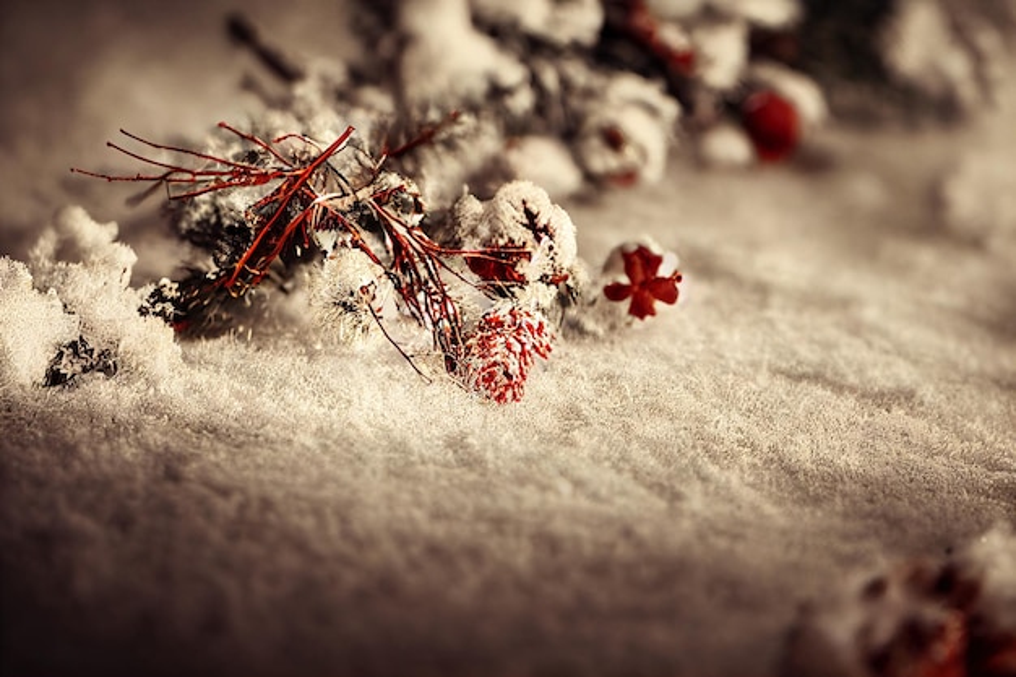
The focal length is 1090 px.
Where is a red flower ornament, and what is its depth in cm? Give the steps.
Position in the image: (643, 283)
Opposite edges: (643, 319), (645, 245)
Span in the image = sqrt((645 - 643)**2 + (319 - 245)**2) = 74 px
Real span ~ 2.7 cm
Distance = focal length * real span / span in the image = 1090 * 2.7 / 74 = 39.8 cm
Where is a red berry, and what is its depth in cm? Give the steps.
Position in the image: (771, 125)
Opposite edges: (757, 91), (783, 158)
Span in the image = sqrt((783 - 757)**2 + (158 - 91)**2) = 72 px
Real span ~ 3.5 cm
Distance = focal length * real span / span in the image = 1090 * 3.5 / 72 = 53.0 cm
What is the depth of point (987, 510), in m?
0.343
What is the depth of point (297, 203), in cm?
37.0
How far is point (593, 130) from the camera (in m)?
0.470
